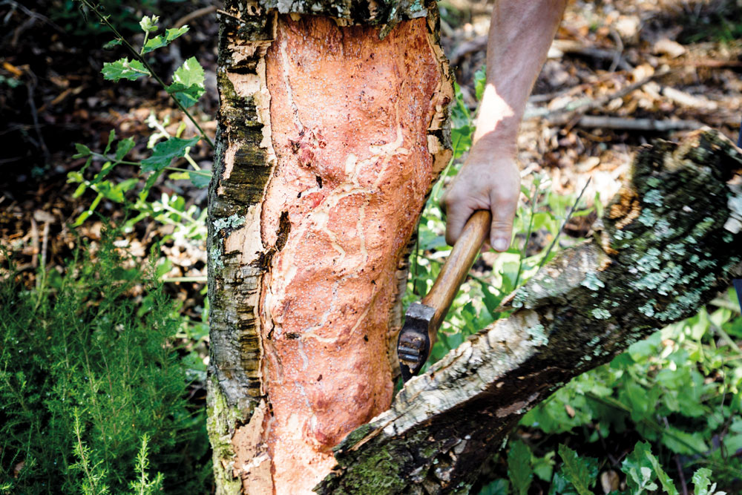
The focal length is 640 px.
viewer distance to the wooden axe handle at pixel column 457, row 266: 65.2 centimetres
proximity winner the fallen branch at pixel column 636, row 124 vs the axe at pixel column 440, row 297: the axe
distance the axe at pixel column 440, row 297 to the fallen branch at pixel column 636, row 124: 99.3 centimetres
